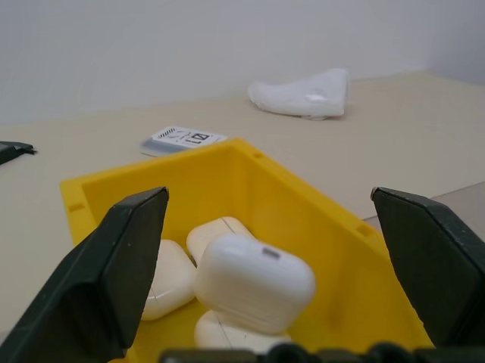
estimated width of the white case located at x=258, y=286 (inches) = 2.0
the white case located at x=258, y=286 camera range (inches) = 5.1
